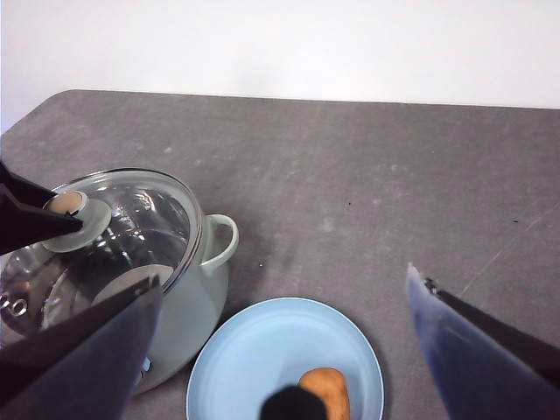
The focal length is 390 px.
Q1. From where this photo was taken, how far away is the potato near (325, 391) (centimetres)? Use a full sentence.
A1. The range from the camera to the potato near (325, 391) is 36.3 cm.

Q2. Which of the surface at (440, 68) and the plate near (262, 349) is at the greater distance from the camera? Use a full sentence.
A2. Measured from the camera, the farther of the surface at (440, 68) and the plate near (262, 349) is the surface at (440, 68).

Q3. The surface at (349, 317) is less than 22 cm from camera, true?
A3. Nope

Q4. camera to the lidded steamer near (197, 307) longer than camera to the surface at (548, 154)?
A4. Nope

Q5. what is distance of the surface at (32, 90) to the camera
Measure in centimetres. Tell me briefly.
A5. The surface at (32, 90) is at a depth of 103.9 cm.

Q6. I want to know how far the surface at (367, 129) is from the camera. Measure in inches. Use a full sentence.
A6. Measured from the camera, the surface at (367, 129) is 28.4 in away.

